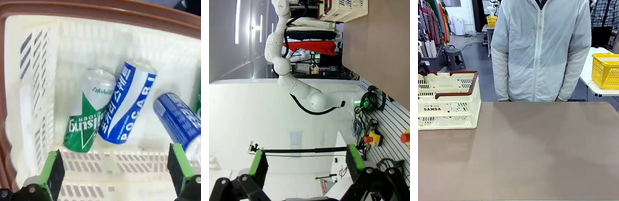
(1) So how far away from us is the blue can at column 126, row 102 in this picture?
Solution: 10.8 inches
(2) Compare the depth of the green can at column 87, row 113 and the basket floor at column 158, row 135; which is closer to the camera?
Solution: the green can
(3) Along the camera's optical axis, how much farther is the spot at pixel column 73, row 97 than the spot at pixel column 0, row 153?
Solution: 8.1 inches
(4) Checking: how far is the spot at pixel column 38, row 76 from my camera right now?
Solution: 8.2 inches
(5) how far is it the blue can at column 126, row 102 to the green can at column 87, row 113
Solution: 2.6 inches
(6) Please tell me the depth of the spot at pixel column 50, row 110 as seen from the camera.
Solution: 12.0 inches
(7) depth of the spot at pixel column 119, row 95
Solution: 10.9 inches
